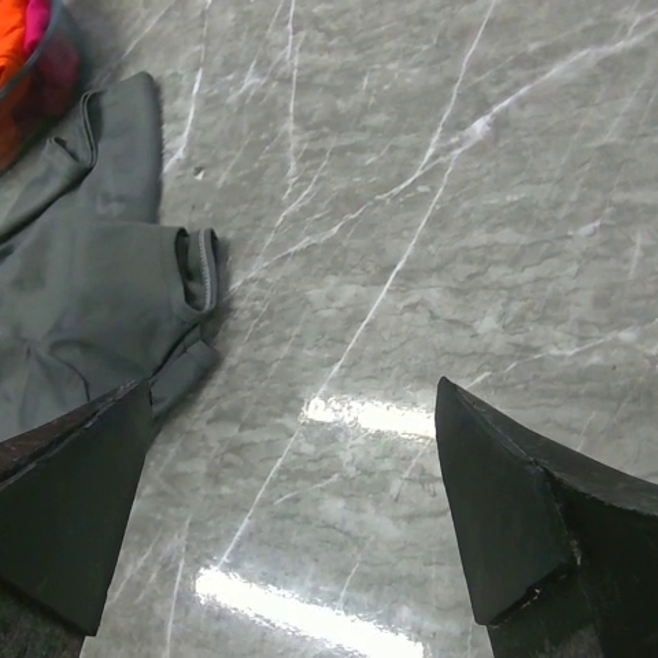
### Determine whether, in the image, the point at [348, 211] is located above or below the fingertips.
Above

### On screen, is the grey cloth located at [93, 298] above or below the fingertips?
Above

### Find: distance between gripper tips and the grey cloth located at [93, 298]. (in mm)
About 305mm

